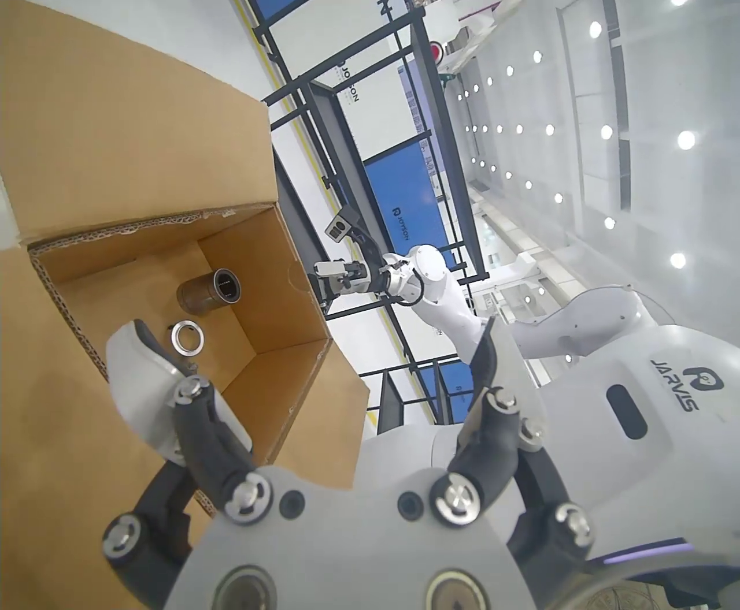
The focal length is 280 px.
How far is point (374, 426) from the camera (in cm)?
237.7
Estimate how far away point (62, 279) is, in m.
0.249
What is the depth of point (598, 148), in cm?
366.9
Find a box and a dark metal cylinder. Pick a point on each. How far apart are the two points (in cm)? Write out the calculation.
Box: pixel (137, 170), depth ≈ 18.7 cm
Dark metal cylinder: pixel (217, 289), depth ≈ 36.5 cm
Offset in the image plane ≈ 7.7 cm
Depth offset = 36.5 - 18.7 = 17.8 cm
Total distance = √(offset in the image plane² + depth offset²) = √(7.7² + 17.8²) = 19.4 cm
